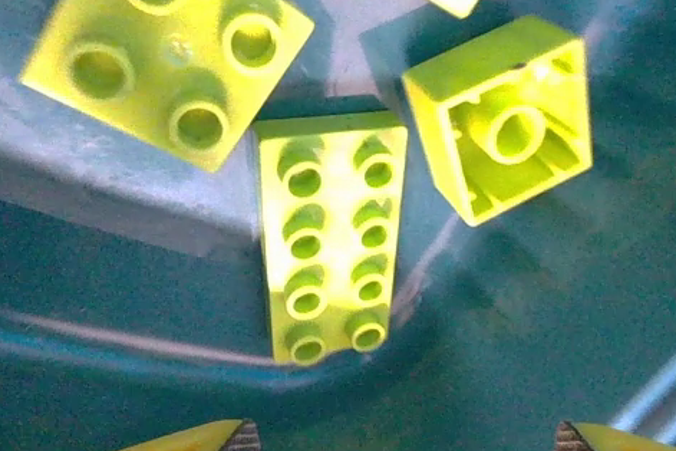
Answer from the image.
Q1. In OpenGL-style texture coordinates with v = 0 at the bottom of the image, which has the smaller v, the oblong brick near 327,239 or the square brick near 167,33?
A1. the oblong brick

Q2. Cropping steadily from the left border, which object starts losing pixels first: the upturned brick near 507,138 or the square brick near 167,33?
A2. the square brick

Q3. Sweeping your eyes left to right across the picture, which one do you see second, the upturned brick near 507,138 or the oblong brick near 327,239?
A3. the upturned brick

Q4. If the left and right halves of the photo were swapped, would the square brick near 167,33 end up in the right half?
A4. yes

